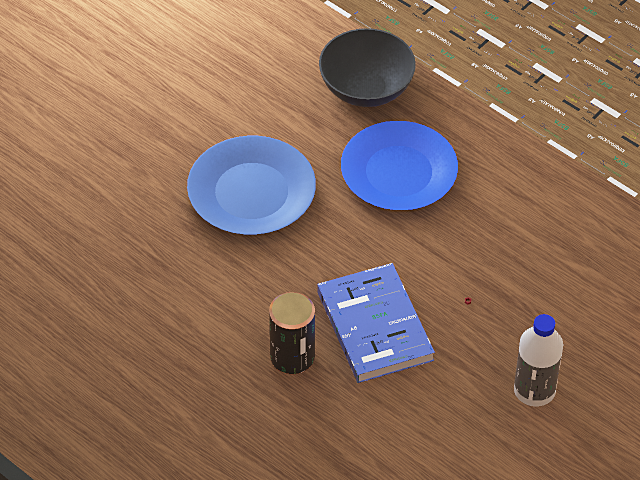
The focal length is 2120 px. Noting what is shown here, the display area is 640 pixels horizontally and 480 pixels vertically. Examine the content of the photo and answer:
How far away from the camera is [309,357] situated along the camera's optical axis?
311.4 centimetres

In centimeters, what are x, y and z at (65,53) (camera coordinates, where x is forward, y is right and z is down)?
(353.1, -42.3, -31.0)

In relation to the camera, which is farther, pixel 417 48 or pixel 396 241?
pixel 417 48

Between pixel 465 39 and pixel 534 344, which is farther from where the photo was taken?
pixel 465 39

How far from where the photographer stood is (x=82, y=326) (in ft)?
10.449

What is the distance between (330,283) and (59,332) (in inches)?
16.28

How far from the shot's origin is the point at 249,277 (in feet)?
10.641

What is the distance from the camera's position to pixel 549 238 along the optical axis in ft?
10.803

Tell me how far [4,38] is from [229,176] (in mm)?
490

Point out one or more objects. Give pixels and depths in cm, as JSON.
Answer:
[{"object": "book", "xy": [375, 322], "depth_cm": 316.5}, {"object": "plate", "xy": [251, 185], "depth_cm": 335.1}]

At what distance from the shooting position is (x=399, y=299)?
10.470ft

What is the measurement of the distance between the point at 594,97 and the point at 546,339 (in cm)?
152.7

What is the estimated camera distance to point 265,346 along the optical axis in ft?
10.379

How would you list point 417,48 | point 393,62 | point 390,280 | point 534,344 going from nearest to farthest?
point 534,344 → point 390,280 → point 393,62 → point 417,48

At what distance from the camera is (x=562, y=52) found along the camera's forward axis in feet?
14.816

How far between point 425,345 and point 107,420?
1.574 feet

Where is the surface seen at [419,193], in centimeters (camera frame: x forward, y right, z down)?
(334.0, 15.7, -7.3)

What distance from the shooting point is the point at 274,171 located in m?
3.369
